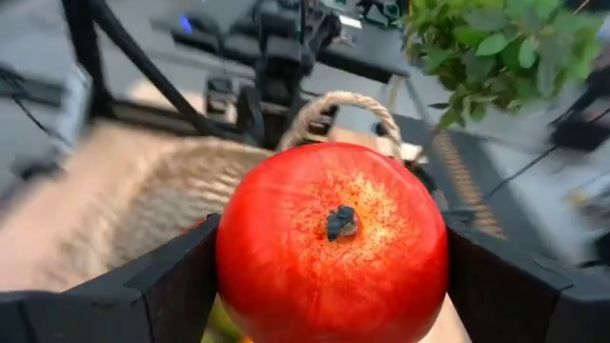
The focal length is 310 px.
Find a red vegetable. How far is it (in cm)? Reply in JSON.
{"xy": [331, 246], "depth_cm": 7.9}
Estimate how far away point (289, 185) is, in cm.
8.7
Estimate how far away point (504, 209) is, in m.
2.208
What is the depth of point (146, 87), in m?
0.744
